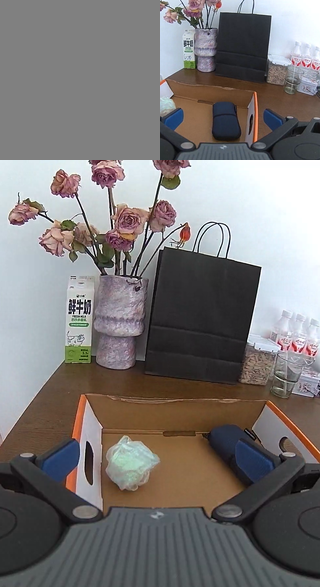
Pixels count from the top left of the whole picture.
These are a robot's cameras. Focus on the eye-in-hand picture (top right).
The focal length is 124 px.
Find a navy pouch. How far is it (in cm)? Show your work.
Position in the image: (225, 122)
Edges: (212, 121), (238, 121)
Size in pixels = 238 − 212 = 26 px
Actual size ≈ 6.9 cm
Depth = focal length × actual size / size in pixels = 124 × 6.9 / 26 = 32.9 cm
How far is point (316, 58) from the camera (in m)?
0.51
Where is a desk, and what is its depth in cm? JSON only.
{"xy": [290, 109], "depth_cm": 40.2}
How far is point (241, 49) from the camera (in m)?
0.57
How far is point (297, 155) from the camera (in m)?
0.04
